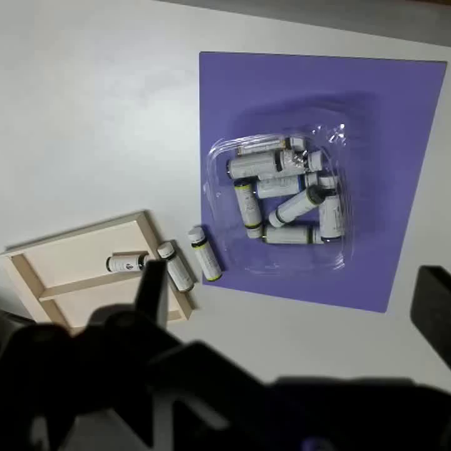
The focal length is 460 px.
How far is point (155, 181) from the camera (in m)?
0.626
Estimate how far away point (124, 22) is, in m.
0.530
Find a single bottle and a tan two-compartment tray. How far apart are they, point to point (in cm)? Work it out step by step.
Single bottle: pixel (205, 254), depth: about 63.6 cm
Tan two-compartment tray: pixel (74, 250), depth: about 72.5 cm
Offset in the image plane: about 20.7 cm
Depth offset = 72.5 - 63.6 = 8.9 cm
Distance = sqrt(offset in the image plane^2 + depth offset^2) = sqrt(20.7^2 + 8.9^2) = 22.5 cm
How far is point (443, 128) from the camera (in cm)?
49.8
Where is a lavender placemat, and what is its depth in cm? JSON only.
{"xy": [392, 126], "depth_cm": 50.9}
